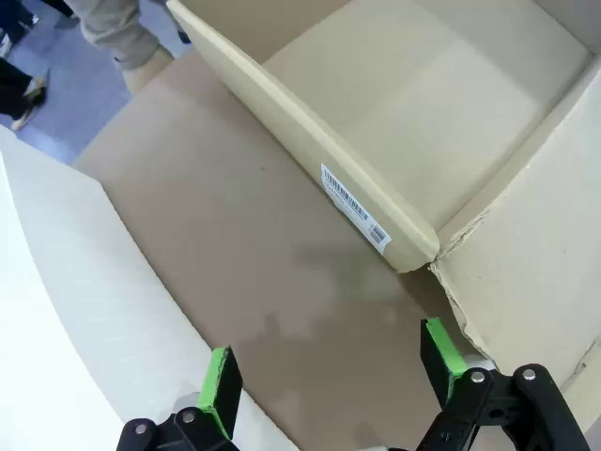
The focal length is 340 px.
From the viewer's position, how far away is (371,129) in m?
0.26

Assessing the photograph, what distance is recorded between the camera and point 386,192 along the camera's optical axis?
5.08 inches

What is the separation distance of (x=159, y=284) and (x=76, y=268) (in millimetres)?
97

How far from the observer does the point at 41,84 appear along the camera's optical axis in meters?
1.64

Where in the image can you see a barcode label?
[355, 204]

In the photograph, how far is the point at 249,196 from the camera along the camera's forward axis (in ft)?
0.88

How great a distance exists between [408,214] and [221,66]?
153mm

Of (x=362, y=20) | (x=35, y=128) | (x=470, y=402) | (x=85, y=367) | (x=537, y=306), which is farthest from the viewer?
(x=35, y=128)

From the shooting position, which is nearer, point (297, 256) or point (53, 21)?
point (297, 256)

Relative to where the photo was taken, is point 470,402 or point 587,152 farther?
point 587,152

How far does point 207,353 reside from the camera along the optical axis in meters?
0.24

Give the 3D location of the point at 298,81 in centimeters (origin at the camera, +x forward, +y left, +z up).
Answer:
(27.6, 0.2, 12.9)

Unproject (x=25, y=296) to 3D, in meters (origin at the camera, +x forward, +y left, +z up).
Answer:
(0.132, 0.141, -0.033)

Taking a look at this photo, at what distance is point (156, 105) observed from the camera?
0.30 m

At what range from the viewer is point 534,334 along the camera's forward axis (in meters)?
0.22

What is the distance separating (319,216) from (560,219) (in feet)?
0.66

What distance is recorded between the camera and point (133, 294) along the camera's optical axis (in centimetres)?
21.2
